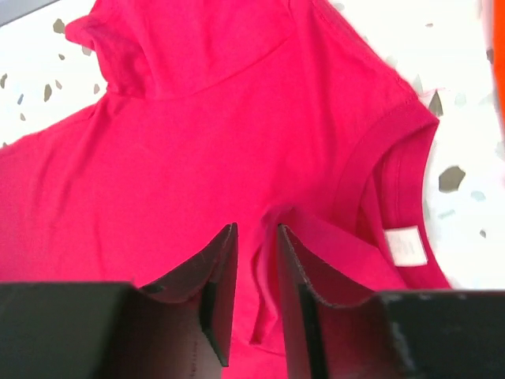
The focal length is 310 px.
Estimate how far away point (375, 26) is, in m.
0.21
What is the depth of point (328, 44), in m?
0.22
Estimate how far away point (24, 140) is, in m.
0.35
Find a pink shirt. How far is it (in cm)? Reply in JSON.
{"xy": [249, 114], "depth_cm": 25.2}
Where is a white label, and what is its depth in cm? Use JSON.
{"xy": [404, 241], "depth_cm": 20.9}
